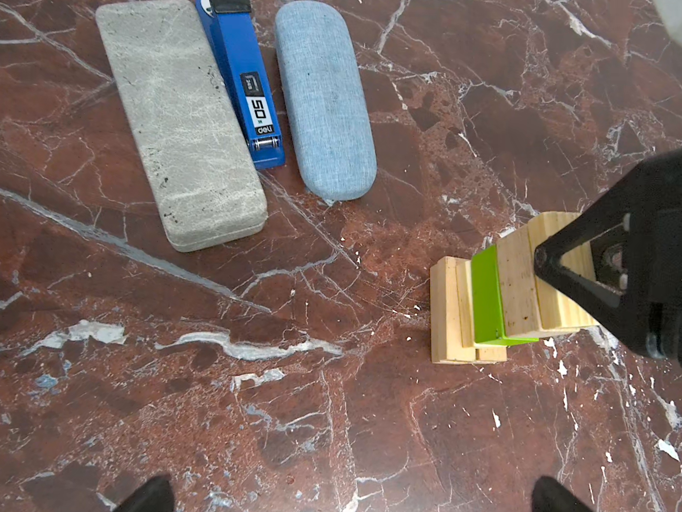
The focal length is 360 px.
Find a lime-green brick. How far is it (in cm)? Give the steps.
Position in the image: (489, 297)
Endpoints: (471, 261), (509, 345)
Size in pixels = sqrt((509 - 471)**2 + (345 - 261)**2) = 92 px
Actual size ~ 6.3 cm
Distance from the camera = focal length * actual size / size in pixels = 360 * 6.3 / 92 = 24.7 cm
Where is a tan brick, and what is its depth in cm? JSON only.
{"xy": [518, 283], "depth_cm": 21.4}
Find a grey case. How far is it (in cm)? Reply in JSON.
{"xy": [181, 125], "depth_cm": 23.5}
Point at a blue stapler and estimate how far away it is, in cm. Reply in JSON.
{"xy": [244, 87], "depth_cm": 24.6}
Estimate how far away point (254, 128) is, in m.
0.249
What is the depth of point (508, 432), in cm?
29.4
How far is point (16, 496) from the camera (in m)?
0.202
